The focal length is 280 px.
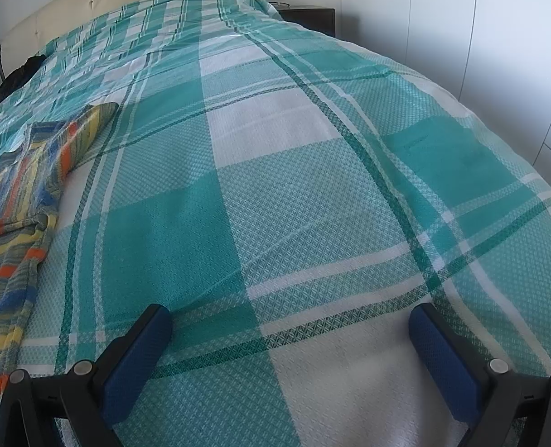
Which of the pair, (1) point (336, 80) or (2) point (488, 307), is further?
(1) point (336, 80)

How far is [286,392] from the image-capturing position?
8.3 centimetres

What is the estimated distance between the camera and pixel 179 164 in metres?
0.163

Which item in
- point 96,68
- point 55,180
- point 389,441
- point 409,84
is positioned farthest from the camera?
point 96,68

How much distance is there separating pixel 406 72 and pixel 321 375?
0.269 metres

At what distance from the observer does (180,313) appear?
10.4 cm

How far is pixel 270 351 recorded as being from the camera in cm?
9.2

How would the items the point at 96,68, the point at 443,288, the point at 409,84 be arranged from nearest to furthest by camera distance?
the point at 443,288 < the point at 409,84 < the point at 96,68

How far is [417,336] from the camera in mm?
84

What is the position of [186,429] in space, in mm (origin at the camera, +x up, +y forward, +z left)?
(-72, 75, 33)

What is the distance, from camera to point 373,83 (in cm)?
20.3

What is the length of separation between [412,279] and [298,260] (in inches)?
1.86

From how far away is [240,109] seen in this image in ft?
0.631

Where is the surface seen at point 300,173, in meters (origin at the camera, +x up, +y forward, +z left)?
(0.026, 0.142, -0.013)

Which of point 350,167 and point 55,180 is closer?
point 350,167

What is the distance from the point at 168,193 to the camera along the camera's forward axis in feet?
0.486

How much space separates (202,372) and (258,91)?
202mm

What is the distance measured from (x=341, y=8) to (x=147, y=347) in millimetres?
2059

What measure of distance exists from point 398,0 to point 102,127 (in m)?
1.384

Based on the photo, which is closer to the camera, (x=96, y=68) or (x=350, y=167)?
(x=350, y=167)

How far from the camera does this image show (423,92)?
0.632 ft

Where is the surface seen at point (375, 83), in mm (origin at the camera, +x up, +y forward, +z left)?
(120, 204, -84)
